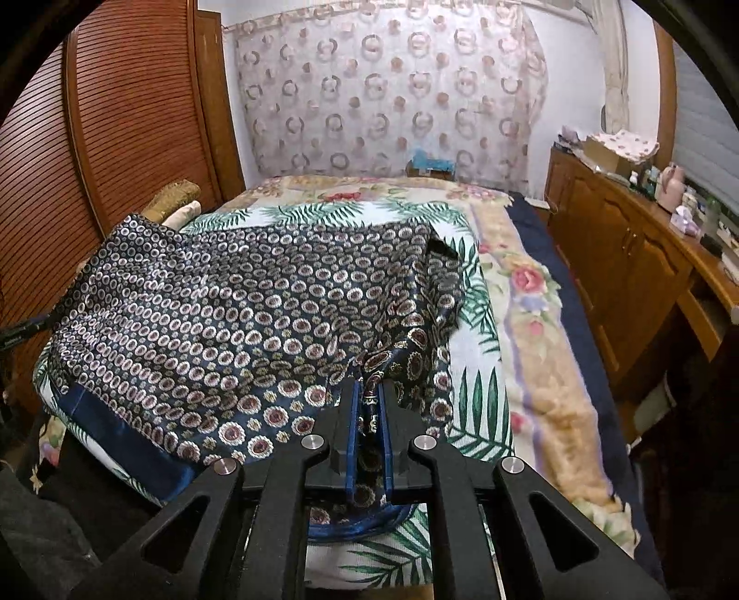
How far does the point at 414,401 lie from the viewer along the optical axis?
0.159 m

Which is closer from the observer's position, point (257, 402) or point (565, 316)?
point (257, 402)

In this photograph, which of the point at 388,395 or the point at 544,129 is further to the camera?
the point at 544,129

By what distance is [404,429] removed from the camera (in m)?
0.085

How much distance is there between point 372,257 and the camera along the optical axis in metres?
0.316

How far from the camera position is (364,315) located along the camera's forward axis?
0.845ft

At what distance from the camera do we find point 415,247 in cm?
29.3

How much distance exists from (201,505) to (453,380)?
0.190m

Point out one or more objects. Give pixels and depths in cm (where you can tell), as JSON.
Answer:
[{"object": "bed", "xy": [544, 351], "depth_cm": 54.4}, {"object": "scarf", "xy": [259, 296], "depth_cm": 29.0}, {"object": "cabinet", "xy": [633, 258]}]

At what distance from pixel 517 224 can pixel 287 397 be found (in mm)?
1090

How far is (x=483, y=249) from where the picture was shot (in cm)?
82.2

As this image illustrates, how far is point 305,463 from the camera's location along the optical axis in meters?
0.067

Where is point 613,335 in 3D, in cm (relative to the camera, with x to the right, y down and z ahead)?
(111.1, 8.9, 93.6)

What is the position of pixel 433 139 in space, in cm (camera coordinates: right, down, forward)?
(46.5, -124.2, 169.8)

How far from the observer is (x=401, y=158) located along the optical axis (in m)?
1.844

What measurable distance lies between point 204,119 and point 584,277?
2.157m

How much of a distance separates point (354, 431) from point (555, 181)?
85.00 inches

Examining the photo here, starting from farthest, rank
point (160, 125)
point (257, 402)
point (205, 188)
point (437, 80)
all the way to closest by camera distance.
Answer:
point (437, 80) → point (205, 188) → point (160, 125) → point (257, 402)
